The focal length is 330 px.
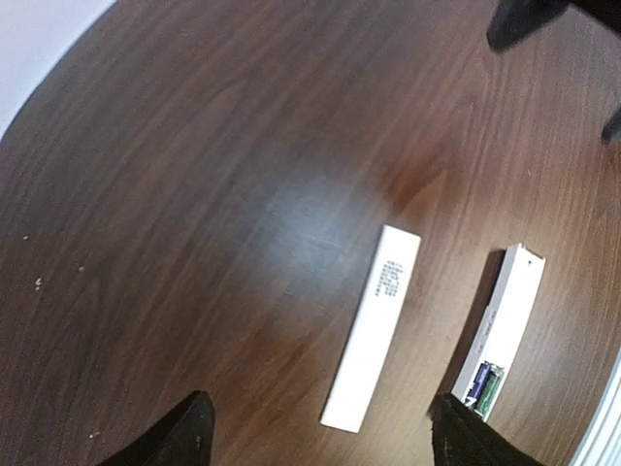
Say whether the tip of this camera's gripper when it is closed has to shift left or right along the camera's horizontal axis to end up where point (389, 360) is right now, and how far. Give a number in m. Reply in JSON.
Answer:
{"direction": "right", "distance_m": 0.050}

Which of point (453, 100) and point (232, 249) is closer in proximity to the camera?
point (232, 249)

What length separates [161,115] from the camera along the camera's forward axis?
0.811ft

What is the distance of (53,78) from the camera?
0.253 metres

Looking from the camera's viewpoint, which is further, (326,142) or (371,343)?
(326,142)

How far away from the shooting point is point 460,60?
0.272 m

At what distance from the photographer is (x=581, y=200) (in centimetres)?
25.4

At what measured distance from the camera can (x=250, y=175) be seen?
0.789 feet

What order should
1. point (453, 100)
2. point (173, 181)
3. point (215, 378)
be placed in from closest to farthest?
1. point (215, 378)
2. point (173, 181)
3. point (453, 100)

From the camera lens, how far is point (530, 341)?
228 millimetres

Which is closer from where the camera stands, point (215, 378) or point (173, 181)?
point (215, 378)

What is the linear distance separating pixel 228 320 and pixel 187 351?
4.0 cm

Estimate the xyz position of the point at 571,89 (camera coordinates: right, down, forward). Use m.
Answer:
(0.300, -0.182, 0.280)

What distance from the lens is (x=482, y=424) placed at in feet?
0.225

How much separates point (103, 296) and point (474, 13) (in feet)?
1.568

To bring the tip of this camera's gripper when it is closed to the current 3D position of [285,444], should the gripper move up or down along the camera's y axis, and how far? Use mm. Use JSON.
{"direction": "down", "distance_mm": 94}

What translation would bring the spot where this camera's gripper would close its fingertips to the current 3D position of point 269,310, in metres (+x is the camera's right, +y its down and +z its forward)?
(-0.036, -0.006, 0.131)

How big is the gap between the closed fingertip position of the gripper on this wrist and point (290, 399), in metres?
0.136

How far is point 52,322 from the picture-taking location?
21.2cm

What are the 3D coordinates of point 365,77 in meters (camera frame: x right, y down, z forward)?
(0.041, -0.146, 0.261)

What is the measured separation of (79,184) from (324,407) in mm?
275

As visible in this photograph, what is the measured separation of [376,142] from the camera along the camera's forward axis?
25.0 centimetres

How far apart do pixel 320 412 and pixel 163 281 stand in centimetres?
15.0

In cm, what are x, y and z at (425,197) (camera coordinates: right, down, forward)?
(8.3, -3.5, 24.4)

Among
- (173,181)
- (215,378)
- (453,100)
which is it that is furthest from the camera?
(453,100)

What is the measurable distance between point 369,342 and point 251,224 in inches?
4.68

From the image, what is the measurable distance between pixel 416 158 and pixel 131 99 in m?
0.260
